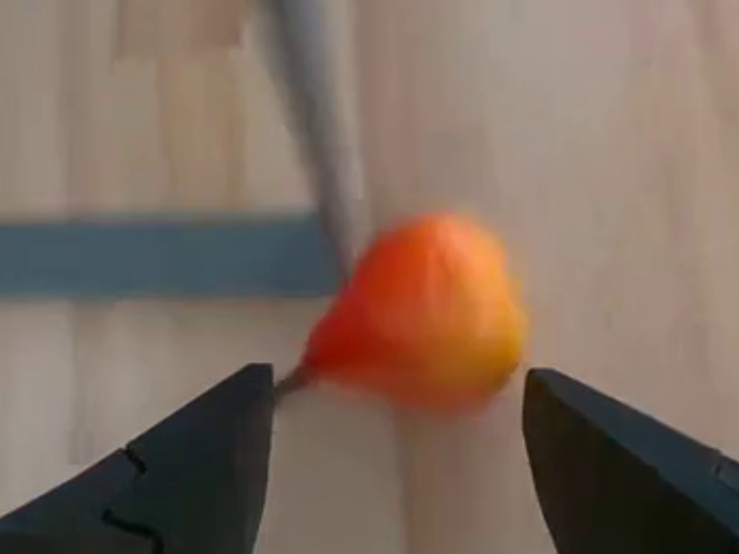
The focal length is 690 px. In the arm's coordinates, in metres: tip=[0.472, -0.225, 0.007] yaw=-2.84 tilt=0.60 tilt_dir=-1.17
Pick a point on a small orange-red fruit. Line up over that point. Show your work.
Small orange-red fruit: at (419, 308)
Going straight down, the gripper lands at: (412, 392)
Error right in the picture ~ 0.001 m
Error up in the picture ~ 0.013 m
Picture right, in the arm's axes = (cos(yaw), sin(yaw)) = (cos(-2.84), sin(-2.84)) = (-0.955, -0.297)
Picture up, in the arm's axes = (-sin(yaw), cos(yaw)) = (0.297, -0.955)
Move = error right * picture right + error up * picture up = 0.001 * (-0.955, -0.297) + 0.013 * (0.297, -0.955) = (0.003, -0.013) m
Target = tip + move = (0.472, -0.225) + (0.003, -0.013) = (0.475, -0.238) m
Length of the move = sqrt(0.003**2 + (-0.013)**2) = 0.013 m
Lined up before the move (within 0.02 m)? 0.013 < 0.02, so yes
